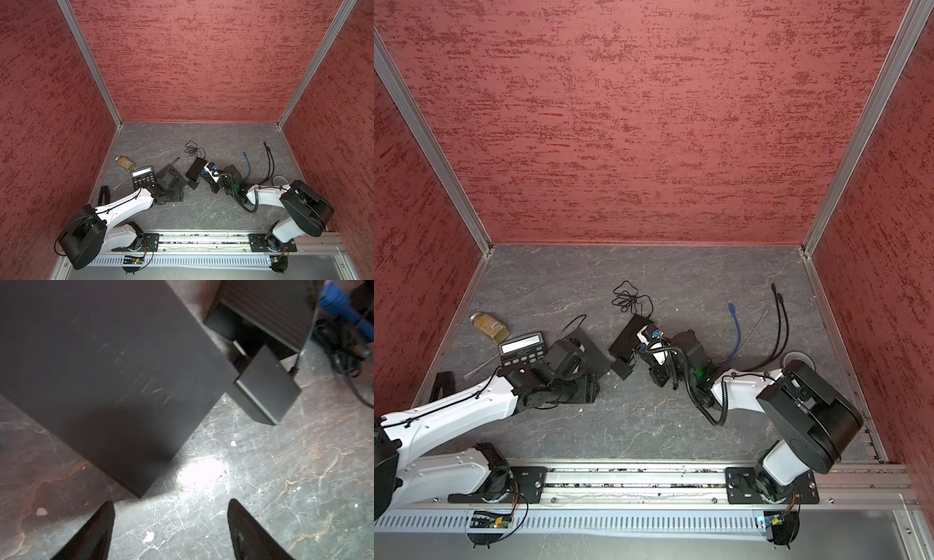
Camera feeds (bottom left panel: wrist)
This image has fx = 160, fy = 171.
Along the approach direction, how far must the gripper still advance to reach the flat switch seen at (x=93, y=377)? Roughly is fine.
3 centimetres

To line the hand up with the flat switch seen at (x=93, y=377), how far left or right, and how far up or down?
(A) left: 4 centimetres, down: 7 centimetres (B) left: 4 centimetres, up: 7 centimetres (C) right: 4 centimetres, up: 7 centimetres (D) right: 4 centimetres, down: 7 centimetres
(B) left: 4 centimetres, up: 7 centimetres

